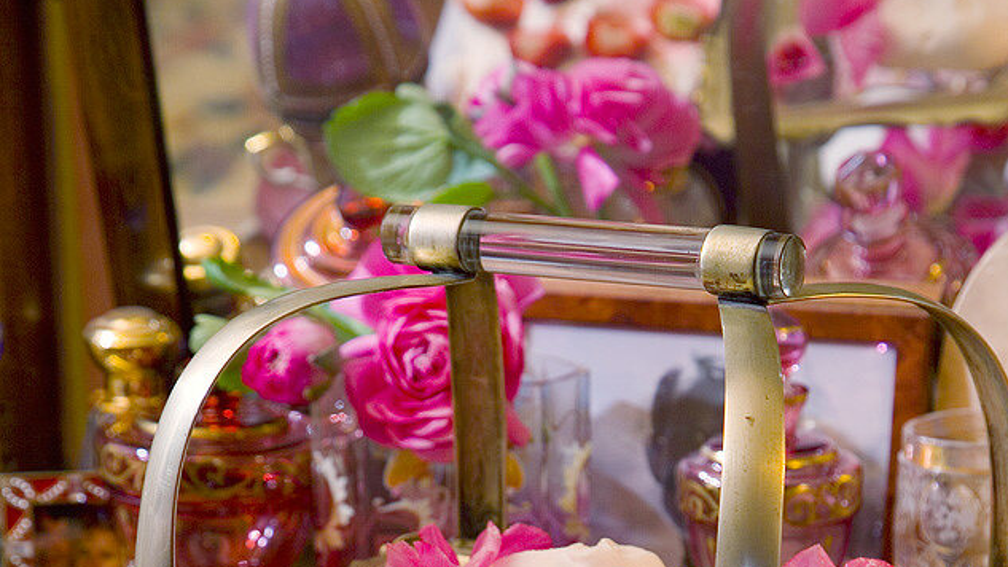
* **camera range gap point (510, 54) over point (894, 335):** 0.6 feet
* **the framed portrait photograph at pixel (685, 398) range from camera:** 4.1 feet
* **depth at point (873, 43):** 4.3 feet
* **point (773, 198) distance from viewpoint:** 4.4 feet
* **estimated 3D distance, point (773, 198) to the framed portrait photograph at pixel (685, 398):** 0.5 feet
